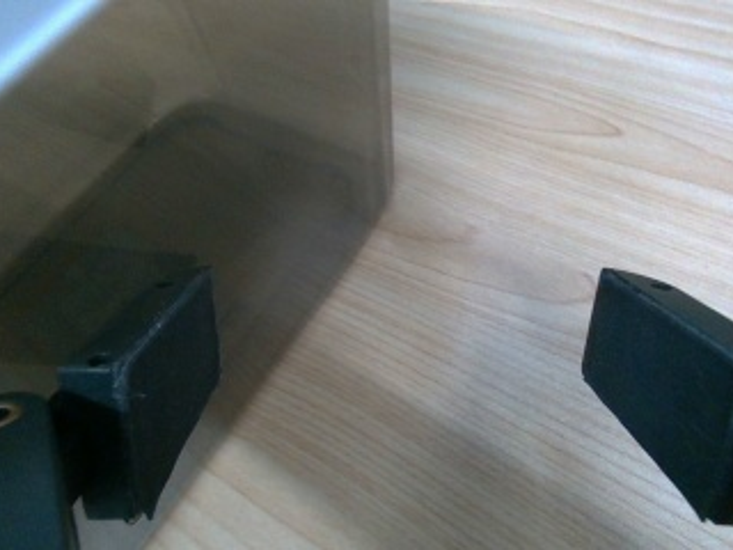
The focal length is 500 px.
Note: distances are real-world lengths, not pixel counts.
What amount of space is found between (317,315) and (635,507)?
10.1 cm

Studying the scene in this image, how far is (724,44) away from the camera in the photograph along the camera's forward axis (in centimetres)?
19.0

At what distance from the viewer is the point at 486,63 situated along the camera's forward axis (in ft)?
0.680

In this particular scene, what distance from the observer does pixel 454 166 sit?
0.602 feet

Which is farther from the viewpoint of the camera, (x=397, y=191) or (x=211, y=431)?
(x=397, y=191)

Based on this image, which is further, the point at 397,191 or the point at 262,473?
the point at 397,191

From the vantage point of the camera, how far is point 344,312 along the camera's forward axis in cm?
16.1

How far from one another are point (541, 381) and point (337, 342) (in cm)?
6.1

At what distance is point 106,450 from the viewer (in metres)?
0.065

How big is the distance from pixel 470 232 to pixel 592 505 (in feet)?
0.283

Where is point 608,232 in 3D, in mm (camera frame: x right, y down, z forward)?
(77, -13, 160)

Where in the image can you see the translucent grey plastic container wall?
[211, 147]

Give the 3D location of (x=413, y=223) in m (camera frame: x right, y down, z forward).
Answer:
(0.016, -0.018, 0.174)

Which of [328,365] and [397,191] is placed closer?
[328,365]

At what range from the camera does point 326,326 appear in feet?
0.525

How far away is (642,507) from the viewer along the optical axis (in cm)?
12.2

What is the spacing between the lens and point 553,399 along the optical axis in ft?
0.451

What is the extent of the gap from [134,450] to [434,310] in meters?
0.106
